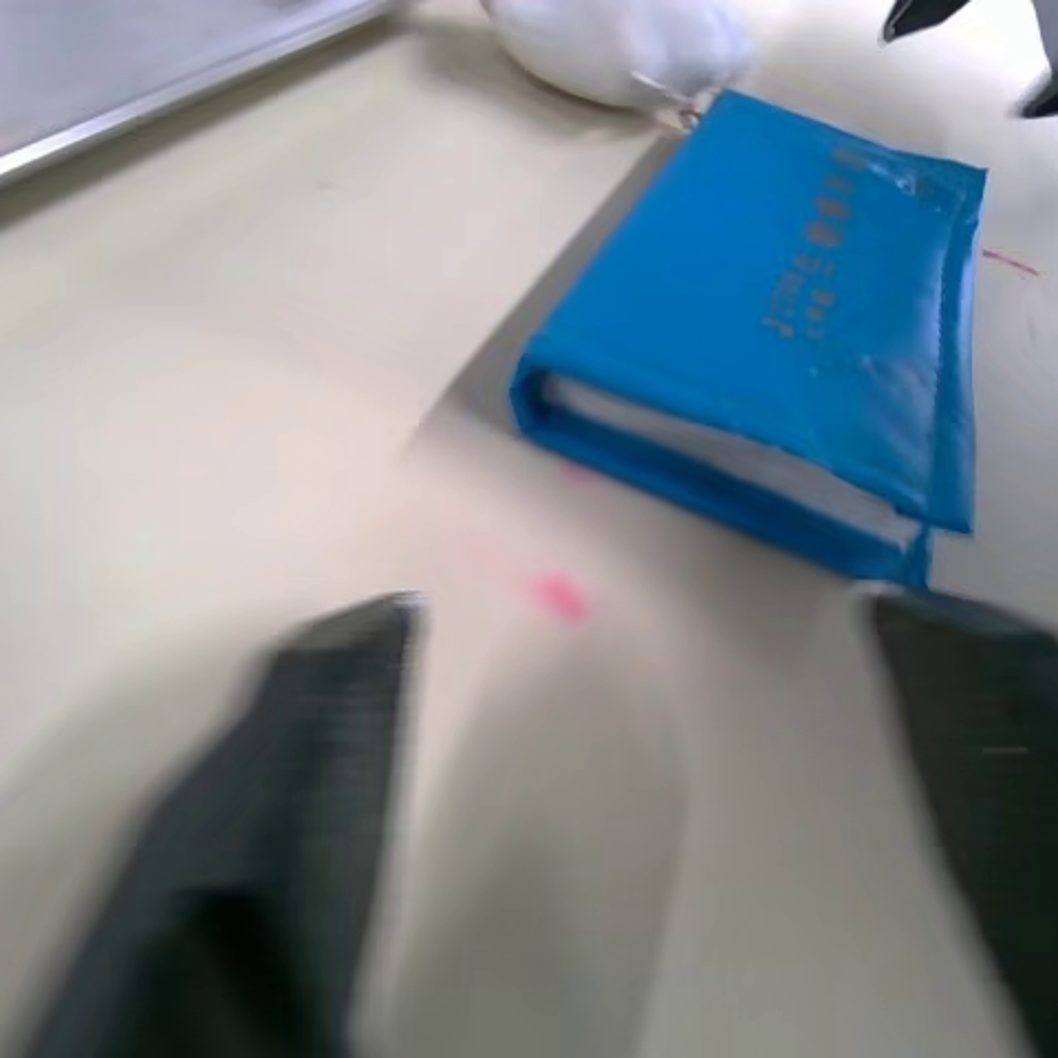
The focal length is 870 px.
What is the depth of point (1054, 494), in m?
0.188
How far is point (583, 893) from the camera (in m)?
0.104
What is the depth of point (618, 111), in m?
0.271
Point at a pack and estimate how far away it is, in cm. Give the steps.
Position in the image: (781, 307)
Endpoints: (606, 243), (971, 397)
Apparent span = √((971 - 606)² + (397 - 243)²) = 396 px
Actual span ≈ 8.0 cm
Distance = focal length × actual span / apparent span = 870 × 8.0 / 396 = 17.6 cm
